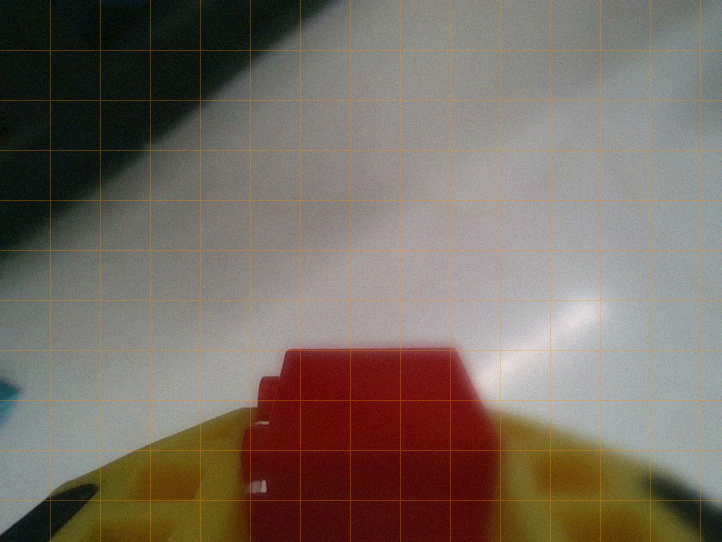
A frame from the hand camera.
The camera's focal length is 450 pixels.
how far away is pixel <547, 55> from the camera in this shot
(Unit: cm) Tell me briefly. 18.1 centimeters or so.
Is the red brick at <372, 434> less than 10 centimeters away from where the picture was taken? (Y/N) Y
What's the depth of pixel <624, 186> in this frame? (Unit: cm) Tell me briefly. 18.9 centimeters.
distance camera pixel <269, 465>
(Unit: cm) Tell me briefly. 6.7 centimeters from the camera.
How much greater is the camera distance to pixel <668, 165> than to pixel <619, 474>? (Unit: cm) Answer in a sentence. It's 12.5 centimeters farther away.
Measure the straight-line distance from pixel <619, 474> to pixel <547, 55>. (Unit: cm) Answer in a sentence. They're about 17.1 centimeters apart.
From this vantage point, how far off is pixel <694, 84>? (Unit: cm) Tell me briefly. 18.6 centimeters from the camera.
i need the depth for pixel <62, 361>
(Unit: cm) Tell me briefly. Approximately 18.4 centimeters.
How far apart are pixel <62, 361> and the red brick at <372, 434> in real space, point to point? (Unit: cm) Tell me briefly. Best guess: 17.1 centimeters.
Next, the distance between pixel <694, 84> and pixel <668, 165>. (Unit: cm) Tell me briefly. 3.5 centimeters or so.
